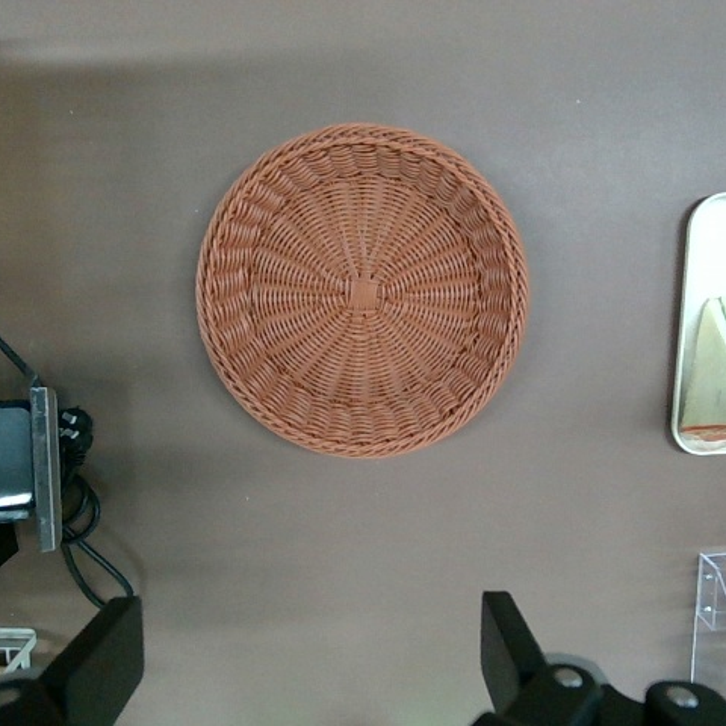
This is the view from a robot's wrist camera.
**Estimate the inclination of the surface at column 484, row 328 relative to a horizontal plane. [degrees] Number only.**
43

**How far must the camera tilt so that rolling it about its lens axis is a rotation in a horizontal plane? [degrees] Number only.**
10

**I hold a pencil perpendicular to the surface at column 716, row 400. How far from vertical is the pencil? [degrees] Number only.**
88

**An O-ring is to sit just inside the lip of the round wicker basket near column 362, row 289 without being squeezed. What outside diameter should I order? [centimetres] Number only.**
28

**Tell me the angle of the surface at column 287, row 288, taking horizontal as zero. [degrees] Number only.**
6

